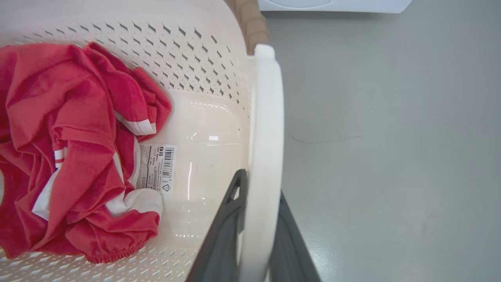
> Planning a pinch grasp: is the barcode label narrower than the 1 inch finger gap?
No.
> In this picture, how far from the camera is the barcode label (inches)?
8.7 inches.
